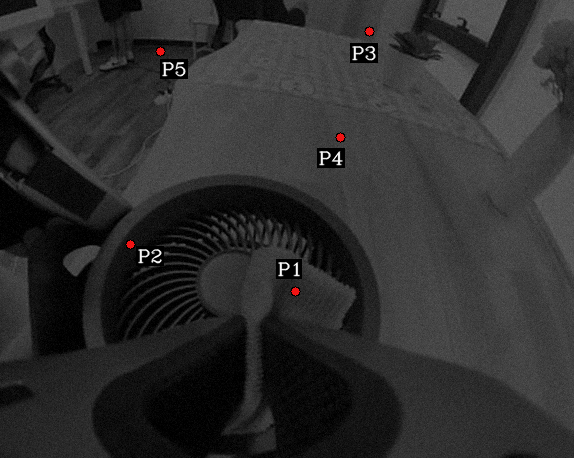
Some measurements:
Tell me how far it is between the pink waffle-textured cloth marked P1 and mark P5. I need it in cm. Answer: Roughly 344.9 centimeters.
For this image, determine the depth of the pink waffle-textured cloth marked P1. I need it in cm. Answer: Roughly 11.8 centimeters.
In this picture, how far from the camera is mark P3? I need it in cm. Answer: Roughly 159.4 centimeters.
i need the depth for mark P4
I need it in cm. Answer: Roughly 37.2 centimeters.
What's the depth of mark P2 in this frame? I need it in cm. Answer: Roughly 12.5 centimeters.
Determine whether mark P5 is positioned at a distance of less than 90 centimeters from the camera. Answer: Nope.
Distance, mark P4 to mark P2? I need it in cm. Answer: Roughly 34.1 centimeters.
